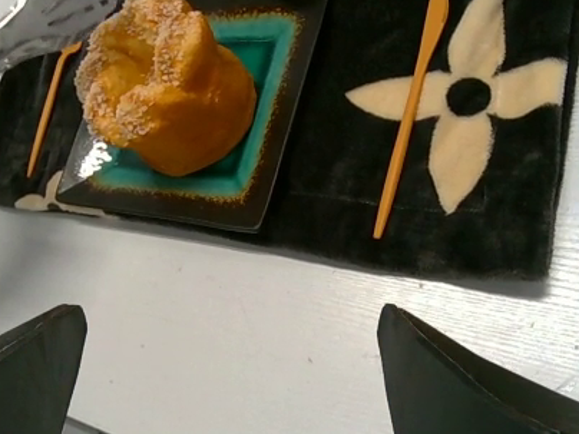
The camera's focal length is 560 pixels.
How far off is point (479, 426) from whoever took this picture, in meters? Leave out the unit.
0.091
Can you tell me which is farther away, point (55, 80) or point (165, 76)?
point (55, 80)
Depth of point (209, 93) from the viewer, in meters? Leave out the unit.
0.391
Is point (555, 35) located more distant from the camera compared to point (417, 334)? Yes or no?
yes
